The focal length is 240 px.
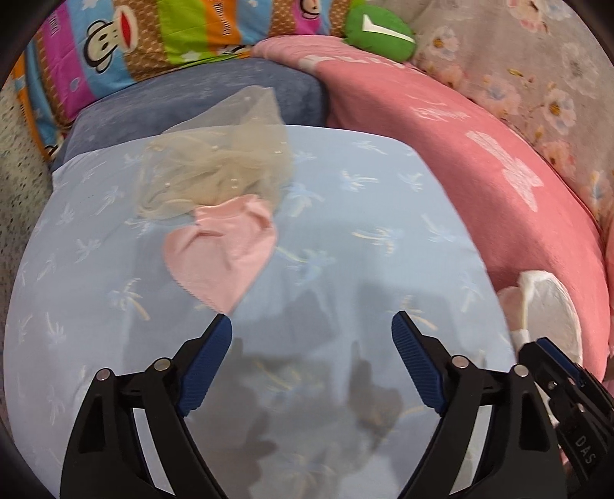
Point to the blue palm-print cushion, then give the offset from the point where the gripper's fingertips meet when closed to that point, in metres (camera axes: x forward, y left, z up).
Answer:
(345, 238), offset (0.098, -0.033, 0.047)

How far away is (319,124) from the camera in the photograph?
0.63 metres

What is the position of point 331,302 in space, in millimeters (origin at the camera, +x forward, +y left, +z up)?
(190, -15, -42)

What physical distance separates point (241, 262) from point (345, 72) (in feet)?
1.83

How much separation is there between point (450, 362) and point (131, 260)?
0.25 m

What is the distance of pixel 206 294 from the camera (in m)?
0.17

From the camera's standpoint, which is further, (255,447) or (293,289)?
(293,289)

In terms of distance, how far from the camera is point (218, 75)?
50.7 centimetres

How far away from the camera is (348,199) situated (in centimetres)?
25.9

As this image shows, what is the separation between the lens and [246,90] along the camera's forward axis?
0.691 feet

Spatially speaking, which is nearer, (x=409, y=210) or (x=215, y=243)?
(x=215, y=243)

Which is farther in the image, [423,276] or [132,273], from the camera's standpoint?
[423,276]

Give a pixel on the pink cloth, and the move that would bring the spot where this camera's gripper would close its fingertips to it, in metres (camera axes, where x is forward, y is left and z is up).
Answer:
(223, 253), offset (0.066, 0.078, 0.032)

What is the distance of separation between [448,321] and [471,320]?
34mm

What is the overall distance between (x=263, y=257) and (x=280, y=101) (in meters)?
0.50

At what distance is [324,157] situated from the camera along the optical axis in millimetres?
297

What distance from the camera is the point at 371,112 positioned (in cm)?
45.7

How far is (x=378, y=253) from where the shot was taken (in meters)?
0.23

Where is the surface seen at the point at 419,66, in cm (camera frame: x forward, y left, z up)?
(78.4, -51.2, 87.8)
